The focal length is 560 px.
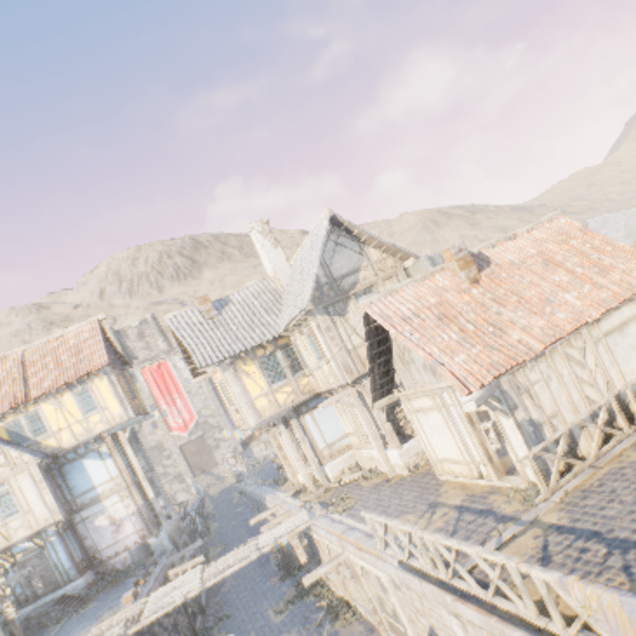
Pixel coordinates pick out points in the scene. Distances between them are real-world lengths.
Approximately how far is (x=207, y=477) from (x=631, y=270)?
166ft

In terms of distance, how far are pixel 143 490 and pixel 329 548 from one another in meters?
16.4

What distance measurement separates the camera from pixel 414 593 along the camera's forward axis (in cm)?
1246

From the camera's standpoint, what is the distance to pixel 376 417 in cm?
2092

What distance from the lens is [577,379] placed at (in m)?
13.0

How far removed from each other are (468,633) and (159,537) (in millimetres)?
23012

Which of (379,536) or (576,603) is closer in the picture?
(576,603)

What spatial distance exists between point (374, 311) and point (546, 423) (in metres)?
5.18

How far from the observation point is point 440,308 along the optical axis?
569 inches

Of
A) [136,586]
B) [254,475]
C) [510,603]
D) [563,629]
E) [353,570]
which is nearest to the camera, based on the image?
[563,629]

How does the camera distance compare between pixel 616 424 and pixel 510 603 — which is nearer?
pixel 510 603

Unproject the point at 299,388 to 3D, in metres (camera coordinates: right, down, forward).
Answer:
(-0.64, 3.11, 24.45)

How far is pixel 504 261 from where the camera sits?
15.8m

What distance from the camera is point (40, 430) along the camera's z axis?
29763mm

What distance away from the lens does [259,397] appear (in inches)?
943

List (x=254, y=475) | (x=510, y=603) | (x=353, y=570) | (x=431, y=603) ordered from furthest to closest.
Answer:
1. (x=254, y=475)
2. (x=353, y=570)
3. (x=431, y=603)
4. (x=510, y=603)

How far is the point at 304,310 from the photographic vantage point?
19.9m

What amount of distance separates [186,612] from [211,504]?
18.9 m

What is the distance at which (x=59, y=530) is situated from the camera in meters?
28.9

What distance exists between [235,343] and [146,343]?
163 ft

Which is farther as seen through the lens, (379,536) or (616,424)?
(379,536)

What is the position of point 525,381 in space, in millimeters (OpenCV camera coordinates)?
(4944, 1521, 12558)

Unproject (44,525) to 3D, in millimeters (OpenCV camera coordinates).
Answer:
(-12920, 10091, 28657)
